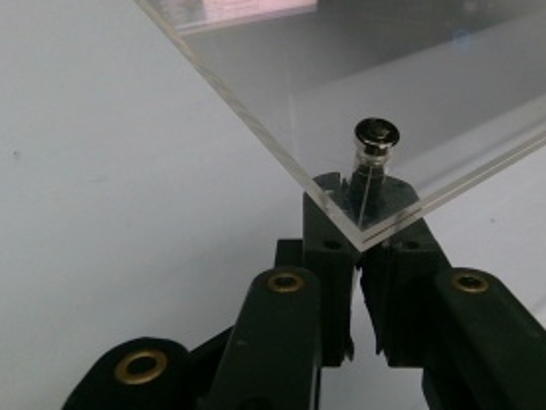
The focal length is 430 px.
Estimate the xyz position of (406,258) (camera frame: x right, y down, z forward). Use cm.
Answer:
(2.5, 1.0, 7.8)

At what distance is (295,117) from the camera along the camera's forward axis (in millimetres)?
173

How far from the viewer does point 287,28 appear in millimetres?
202

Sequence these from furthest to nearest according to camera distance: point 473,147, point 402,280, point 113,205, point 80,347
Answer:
point 473,147 → point 113,205 → point 80,347 → point 402,280

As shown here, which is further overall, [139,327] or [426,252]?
[139,327]

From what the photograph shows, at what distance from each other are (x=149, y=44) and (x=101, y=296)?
10.6 centimetres

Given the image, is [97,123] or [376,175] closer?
[376,175]

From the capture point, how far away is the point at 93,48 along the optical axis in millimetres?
177

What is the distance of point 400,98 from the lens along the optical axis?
0.18 meters

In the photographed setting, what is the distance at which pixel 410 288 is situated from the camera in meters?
0.08

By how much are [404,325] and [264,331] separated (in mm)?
30

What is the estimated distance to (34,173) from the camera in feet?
0.47

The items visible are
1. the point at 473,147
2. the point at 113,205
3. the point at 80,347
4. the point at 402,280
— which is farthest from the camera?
the point at 473,147

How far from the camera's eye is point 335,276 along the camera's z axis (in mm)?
81

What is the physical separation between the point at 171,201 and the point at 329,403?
0.257 feet

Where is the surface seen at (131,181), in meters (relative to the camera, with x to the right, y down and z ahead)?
(-0.045, -0.008, 0.146)

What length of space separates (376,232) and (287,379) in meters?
0.04

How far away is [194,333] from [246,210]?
0.140ft

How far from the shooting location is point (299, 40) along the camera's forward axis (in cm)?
19.9

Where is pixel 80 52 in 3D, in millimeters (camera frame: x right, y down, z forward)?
(-73, -58, 175)

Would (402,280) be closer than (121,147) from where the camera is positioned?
Yes

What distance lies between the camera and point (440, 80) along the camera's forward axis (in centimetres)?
19.2

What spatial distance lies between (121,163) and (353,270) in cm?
9.8
